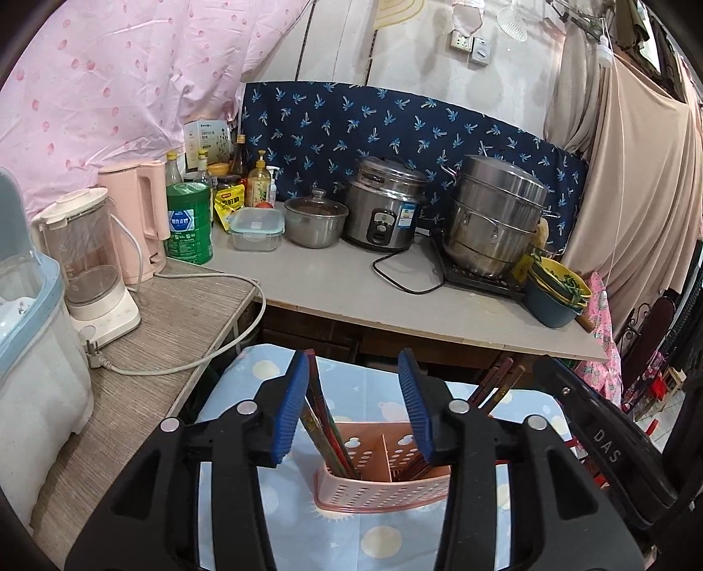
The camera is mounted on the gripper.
Input: How far is the spot at pixel (379, 299) beyond the spot at pixel (482, 398) as seen from the camera (inches)? Use a full sentence.
Output: From the camera, the spot at pixel (379, 299) is more distant than the spot at pixel (482, 398) by 15.3 inches.
Input: Depth estimate for the pink perforated plastic utensil basket at (382, 476), please. [inches] Use a full sentence.
Output: The camera sees the pink perforated plastic utensil basket at (382, 476) at a depth of 8.6 inches.
Input: I'm wondering how far the pink perforated plastic utensil basket at (382, 476) is from the spot at pixel (379, 299). [inches] Use a full sentence.
Output: The spot at pixel (379, 299) and the pink perforated plastic utensil basket at (382, 476) are 16.6 inches apart.
Input: the spot at pixel (233, 232) or the spot at pixel (338, 492) nearer to camera
Use a full sentence.
Output: The nearer to the camera, of the spot at pixel (233, 232) and the spot at pixel (338, 492), is the spot at pixel (338, 492).
Input: I want to know how far the spot at pixel (287, 286) is from the camera. [inches] Use a full sentence.
Output: From the viewpoint of this photo, the spot at pixel (287, 286) is 23.0 inches away.
